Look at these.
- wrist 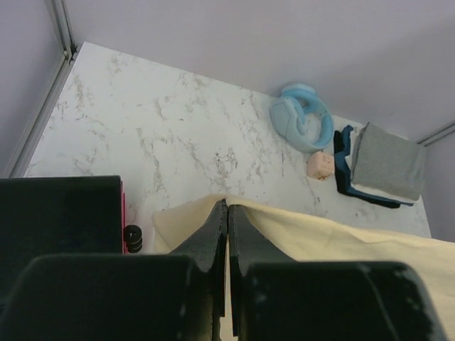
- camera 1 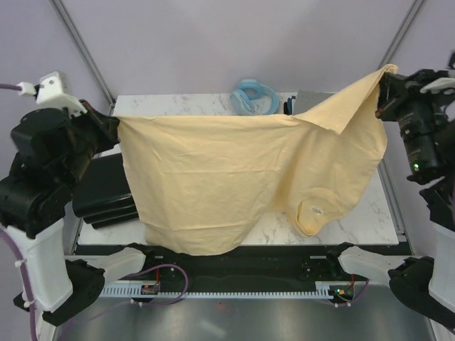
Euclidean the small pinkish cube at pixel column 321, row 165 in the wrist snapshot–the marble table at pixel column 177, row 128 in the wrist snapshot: 391 mm
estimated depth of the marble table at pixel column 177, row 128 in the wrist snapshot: 719 mm
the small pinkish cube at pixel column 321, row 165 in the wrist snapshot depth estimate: 749 mm
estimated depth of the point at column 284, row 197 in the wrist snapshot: 737 mm
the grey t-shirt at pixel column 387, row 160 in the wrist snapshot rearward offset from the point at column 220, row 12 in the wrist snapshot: 144 mm
